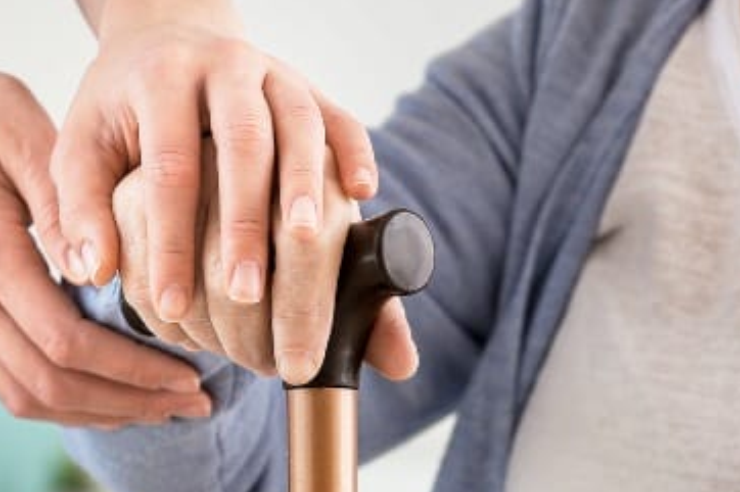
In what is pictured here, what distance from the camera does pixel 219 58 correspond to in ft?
3.01

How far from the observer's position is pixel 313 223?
32.2 inches

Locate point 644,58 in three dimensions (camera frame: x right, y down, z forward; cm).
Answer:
(17, -12, 127)

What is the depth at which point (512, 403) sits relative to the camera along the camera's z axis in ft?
4.06

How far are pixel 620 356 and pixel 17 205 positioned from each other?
0.41 m

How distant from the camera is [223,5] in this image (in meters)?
1.03

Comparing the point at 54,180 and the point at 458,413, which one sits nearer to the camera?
the point at 54,180

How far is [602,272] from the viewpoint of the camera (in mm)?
1242

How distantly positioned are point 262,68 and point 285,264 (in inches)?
4.9

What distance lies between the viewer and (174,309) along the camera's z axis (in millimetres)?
853

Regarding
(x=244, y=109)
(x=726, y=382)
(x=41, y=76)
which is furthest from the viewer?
(x=41, y=76)

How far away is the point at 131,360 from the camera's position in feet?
3.26

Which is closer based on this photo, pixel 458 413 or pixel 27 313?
pixel 27 313

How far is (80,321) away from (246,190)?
159 mm

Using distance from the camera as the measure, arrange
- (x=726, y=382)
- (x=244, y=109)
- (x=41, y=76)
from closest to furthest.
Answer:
(x=244, y=109), (x=726, y=382), (x=41, y=76)

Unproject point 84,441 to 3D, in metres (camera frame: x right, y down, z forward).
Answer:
(-0.17, 0.12, 1.20)

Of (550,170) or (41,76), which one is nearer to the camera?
(550,170)

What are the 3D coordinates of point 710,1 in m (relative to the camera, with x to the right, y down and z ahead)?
(0.22, -0.16, 1.30)

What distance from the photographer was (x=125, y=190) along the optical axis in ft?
2.93

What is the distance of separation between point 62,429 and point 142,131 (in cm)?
34

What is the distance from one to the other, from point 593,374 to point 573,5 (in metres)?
0.26

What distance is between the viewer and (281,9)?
286 centimetres

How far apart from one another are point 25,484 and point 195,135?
2285 mm
